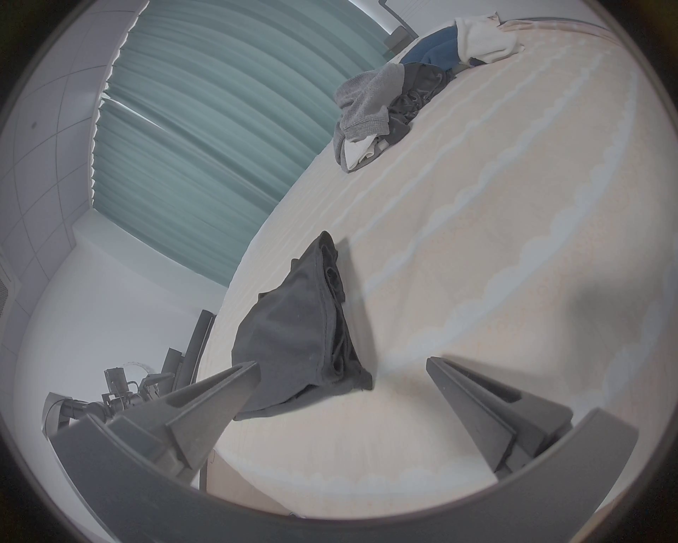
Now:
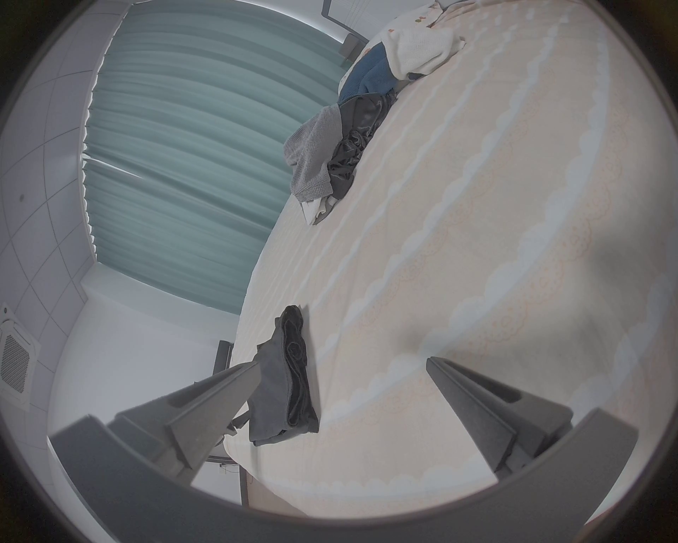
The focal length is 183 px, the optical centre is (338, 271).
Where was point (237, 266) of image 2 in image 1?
[235, 235]
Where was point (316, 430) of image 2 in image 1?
[369, 385]
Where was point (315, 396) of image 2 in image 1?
[363, 338]
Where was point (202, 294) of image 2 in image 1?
[193, 259]
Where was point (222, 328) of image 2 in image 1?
[207, 298]
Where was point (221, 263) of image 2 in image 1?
[219, 229]
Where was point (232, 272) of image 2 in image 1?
[229, 240]
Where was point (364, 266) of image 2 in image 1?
[446, 178]
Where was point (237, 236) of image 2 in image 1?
[242, 203]
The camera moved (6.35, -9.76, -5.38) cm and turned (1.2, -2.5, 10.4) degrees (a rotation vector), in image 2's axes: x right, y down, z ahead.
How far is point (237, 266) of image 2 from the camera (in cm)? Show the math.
Same point in image 1: (235, 235)
Lens distortion: too large to triangulate
Depth by eye: about 198.9 cm
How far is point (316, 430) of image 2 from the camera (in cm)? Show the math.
Same point in image 1: (369, 385)
Lens distortion: too large to triangulate
Depth by eye: about 16.5 cm
